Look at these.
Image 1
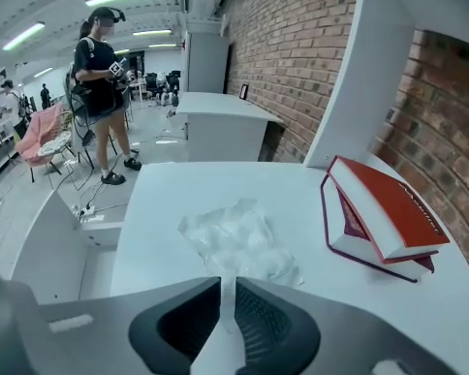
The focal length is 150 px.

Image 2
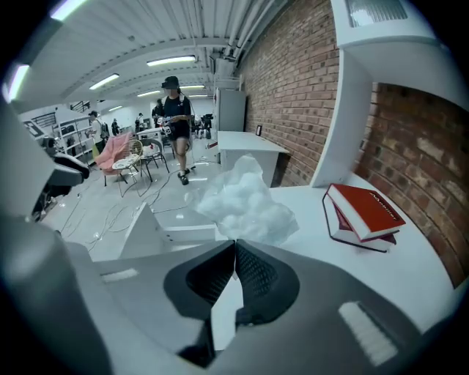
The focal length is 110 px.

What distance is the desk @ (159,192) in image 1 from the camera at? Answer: 19.9 centimetres.
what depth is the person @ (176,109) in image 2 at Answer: 119.0 centimetres.
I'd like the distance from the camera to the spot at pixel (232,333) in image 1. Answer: 8.8 centimetres.
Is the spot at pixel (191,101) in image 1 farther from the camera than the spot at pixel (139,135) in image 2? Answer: No.
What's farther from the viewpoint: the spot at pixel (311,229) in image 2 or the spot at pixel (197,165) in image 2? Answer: The spot at pixel (197,165) in image 2.
